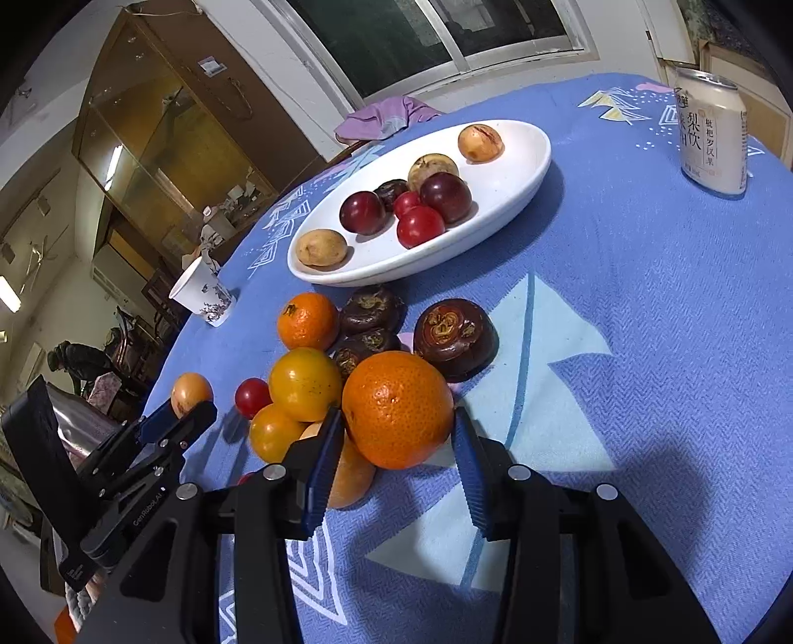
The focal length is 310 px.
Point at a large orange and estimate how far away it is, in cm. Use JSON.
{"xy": [397, 405], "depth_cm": 10.4}
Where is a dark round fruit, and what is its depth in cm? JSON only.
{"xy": [444, 190], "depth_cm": 19.0}
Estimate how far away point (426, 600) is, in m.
0.09
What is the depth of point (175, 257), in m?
1.56
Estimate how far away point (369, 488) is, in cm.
13.7
